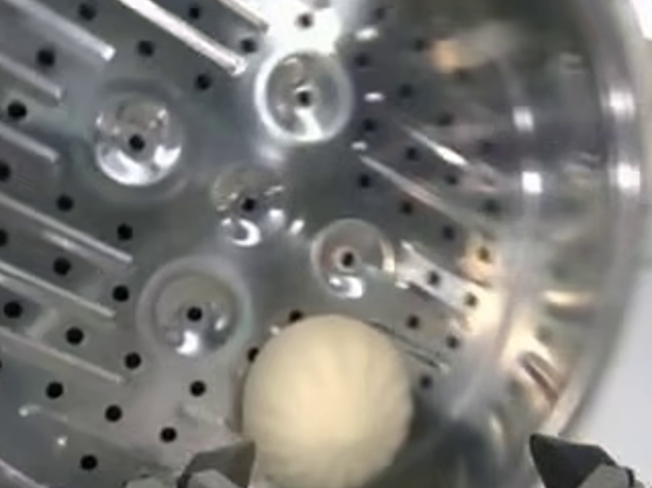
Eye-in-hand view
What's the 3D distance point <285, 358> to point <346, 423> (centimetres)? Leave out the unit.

3.5

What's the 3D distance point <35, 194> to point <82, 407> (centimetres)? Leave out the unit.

8.6

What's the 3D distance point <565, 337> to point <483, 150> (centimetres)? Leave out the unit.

9.7

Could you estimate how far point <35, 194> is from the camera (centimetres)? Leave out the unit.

26.6

